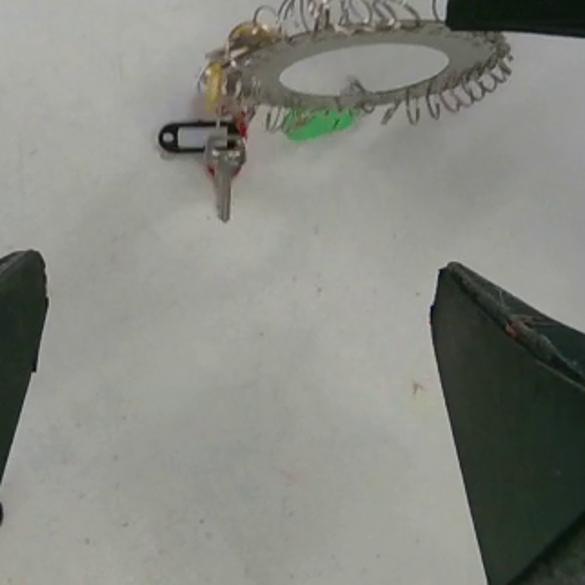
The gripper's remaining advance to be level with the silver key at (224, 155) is 22 cm.
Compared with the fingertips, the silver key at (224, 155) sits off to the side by 2 cm to the left.
